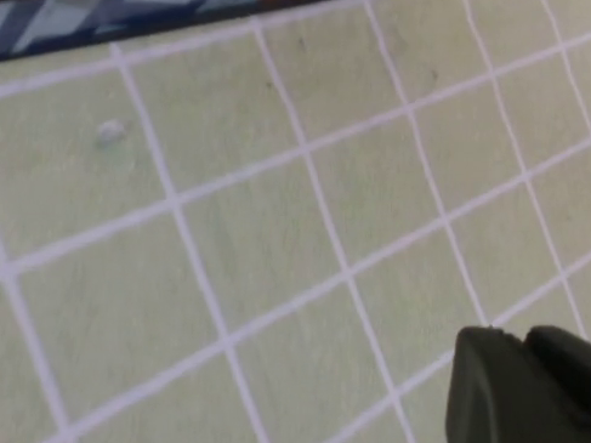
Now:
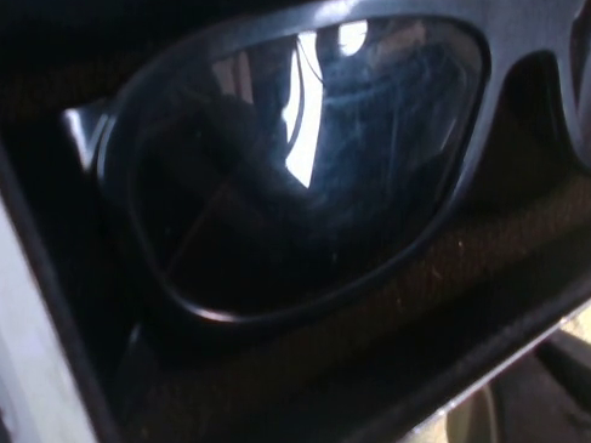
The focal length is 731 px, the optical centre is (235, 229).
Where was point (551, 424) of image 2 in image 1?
on the gripper
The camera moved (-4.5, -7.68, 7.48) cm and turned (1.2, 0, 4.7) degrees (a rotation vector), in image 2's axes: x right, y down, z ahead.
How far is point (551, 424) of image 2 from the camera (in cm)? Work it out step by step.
In image 1: it moves with the camera, so can't triangulate
Estimated depth ≈ 8.3 cm
